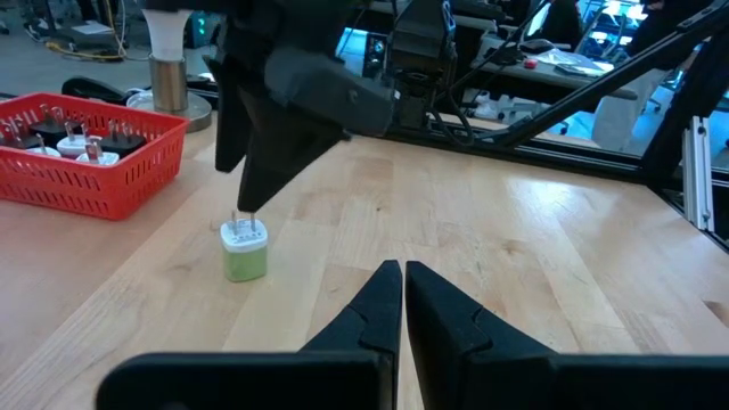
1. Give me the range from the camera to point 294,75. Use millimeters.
I'd estimate 140 mm.
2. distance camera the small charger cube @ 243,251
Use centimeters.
Looks like 24.8 cm.
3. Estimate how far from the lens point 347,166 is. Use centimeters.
I'd say 44.1 cm.
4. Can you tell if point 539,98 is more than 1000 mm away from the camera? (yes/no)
No
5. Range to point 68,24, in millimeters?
It's 3318 mm away.
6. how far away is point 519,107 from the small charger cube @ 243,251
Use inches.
I get 31.4 in.
